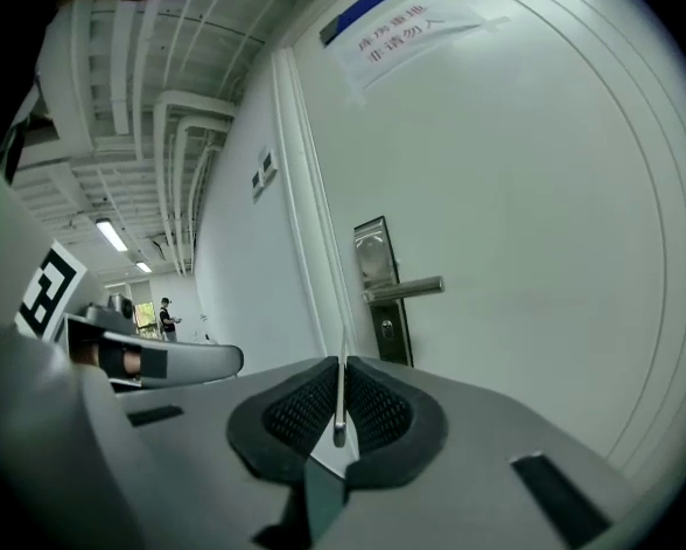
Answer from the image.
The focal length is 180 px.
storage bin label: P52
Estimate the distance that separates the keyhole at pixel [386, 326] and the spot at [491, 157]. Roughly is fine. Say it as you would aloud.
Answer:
thirteen inches
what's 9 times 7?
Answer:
63
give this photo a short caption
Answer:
gripper facing a white door
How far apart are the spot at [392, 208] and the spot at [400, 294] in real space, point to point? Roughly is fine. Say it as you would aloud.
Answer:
six inches
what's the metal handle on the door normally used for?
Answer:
it's used to open and close the door.
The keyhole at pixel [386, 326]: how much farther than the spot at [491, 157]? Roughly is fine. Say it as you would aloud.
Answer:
six inches
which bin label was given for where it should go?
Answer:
P52
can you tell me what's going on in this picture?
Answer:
a gripper with dark padded fingers holds a thin metal piece in front of a white door with a lever handle, while a person stands in the background.
